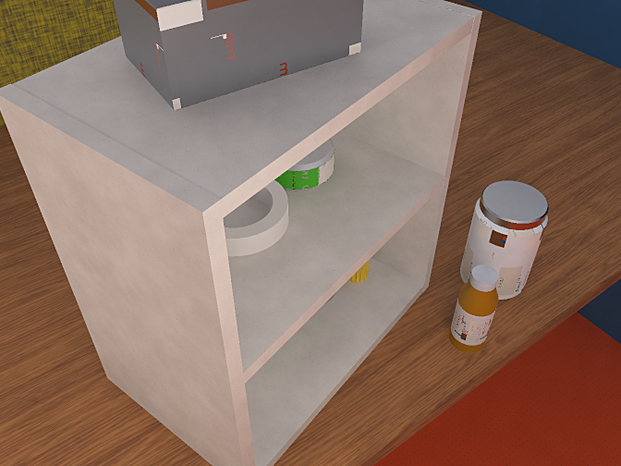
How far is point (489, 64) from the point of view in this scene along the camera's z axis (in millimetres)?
1307

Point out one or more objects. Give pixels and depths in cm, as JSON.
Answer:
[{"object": "jar", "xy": [505, 234], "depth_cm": 73.9}, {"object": "bottle", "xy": [475, 310], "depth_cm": 70.7}]

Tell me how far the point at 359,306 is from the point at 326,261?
216mm

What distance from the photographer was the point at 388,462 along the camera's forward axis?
1.362 metres

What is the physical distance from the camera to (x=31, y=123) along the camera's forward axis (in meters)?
0.455

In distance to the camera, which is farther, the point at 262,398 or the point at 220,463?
the point at 262,398

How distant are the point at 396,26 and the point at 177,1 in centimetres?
22.5

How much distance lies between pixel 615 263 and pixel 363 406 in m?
0.441

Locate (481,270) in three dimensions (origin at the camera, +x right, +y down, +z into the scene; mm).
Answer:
(197, 43, 700)

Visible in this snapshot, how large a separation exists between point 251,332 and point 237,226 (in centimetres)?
14.0

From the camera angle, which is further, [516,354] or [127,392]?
[516,354]

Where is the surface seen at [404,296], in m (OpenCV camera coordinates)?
(0.124, 0.084, 0.808)

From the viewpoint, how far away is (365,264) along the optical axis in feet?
2.698

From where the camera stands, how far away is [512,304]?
818 millimetres

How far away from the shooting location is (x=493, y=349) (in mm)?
764

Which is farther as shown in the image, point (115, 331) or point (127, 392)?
point (127, 392)

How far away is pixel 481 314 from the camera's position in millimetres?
710

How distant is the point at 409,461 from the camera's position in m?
1.364
